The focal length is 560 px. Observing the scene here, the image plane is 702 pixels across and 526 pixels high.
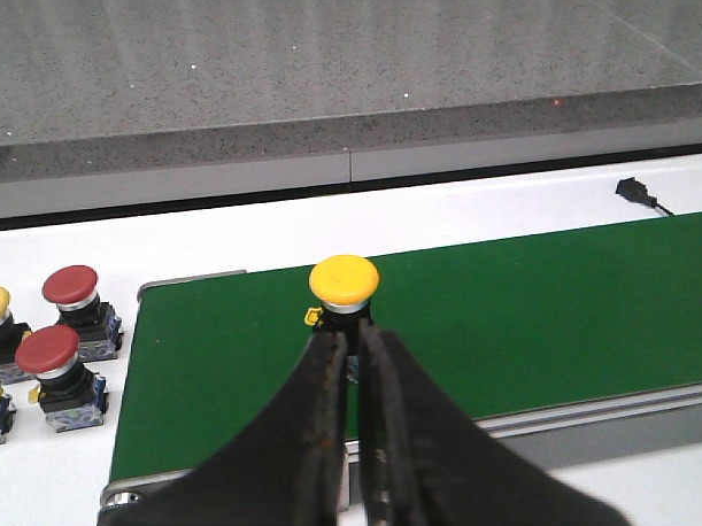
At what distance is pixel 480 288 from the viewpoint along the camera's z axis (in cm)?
40.0

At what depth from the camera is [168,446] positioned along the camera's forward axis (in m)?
0.317

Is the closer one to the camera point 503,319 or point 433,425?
point 433,425

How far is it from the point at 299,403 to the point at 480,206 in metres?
0.527

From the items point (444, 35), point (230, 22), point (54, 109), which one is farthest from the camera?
point (230, 22)

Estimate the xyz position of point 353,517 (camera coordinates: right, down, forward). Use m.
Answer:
(0.001, 0.154, 0.352)

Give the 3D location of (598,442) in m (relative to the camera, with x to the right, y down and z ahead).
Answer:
(0.154, 0.112, 0.359)

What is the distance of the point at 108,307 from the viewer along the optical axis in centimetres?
44.4

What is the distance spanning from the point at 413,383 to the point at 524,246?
363 millimetres

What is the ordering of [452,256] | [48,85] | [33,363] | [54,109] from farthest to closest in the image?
[48,85] > [54,109] > [452,256] > [33,363]

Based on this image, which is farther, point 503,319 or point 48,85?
point 48,85

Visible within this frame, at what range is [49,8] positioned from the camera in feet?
2.717

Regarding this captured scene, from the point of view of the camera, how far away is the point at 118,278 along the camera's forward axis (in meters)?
0.523

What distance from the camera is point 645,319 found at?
37.3 centimetres

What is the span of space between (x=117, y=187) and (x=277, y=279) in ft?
0.864

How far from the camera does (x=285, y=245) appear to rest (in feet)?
1.811

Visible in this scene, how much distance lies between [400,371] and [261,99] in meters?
0.525

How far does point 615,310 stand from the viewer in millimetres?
380

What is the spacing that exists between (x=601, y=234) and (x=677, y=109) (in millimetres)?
257

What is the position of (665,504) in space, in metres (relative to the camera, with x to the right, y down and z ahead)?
(0.191, 0.147, 0.352)

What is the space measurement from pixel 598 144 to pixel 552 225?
0.460 feet

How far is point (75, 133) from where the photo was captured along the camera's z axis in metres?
0.533

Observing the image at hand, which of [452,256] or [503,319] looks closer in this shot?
[503,319]
